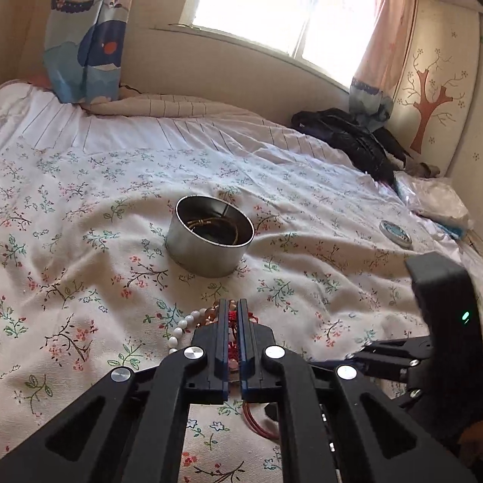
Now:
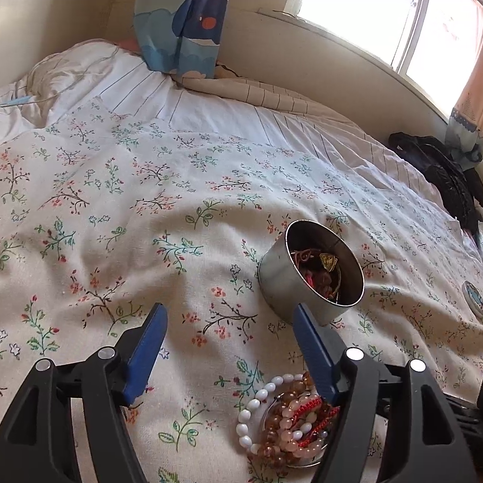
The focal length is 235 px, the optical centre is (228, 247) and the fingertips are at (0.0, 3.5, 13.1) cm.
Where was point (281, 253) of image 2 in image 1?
[176, 222]
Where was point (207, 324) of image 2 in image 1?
[129, 280]
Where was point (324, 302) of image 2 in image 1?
[218, 249]
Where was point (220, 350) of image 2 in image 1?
[141, 296]
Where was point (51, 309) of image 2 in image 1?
[18, 305]
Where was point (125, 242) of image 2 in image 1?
[63, 242]
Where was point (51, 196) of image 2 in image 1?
[2, 221]
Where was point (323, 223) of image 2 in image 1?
[216, 197]
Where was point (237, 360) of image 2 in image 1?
[156, 301]
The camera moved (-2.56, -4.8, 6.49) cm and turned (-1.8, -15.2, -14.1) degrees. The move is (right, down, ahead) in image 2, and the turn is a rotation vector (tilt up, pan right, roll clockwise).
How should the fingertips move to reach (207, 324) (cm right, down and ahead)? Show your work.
Match in image 1: (129, 280)
Lens distortion: small
Without the rotation = (129, 280) rotated by (1.8, 15.2, 14.1) degrees = (192, 255)
Parallax in y = 255 - 324 = -69 px
Pixels from centre = 255 - 247 = 8 px
Depth = (focal length * move down - pixels from centre * move ahead) / parallax = (235 * (-4.8) - 8 * 6.49) / (-69) = (-1128 - 51.92) / (-69) = -1179.92 / (-69) = 17.1 cm
Right of the camera: about -1.6 cm
Down from the camera: about 5.8 cm
Offset = (right, down, depth) - fingertips = (-1.6, 5.8, 17.1) - (0.0, 3.5, 13.1) = (-1.6, 2.3, 4.0) cm
Would the fingertips close on that exact spot? no
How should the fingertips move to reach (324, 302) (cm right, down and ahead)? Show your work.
Match in image 1: (218, 249)
Lens distortion: too large to triangulate
Depth by eye: about 17.1 cm
Right of the camera: about 7.6 cm
Down from the camera: about 4.3 cm
Offset = (right, down, depth) - fingertips = (7.6, 4.3, 17.1) - (0.0, 3.5, 13.1) = (7.6, 0.8, 4.0) cm
Would the fingertips close on that exact spot? no
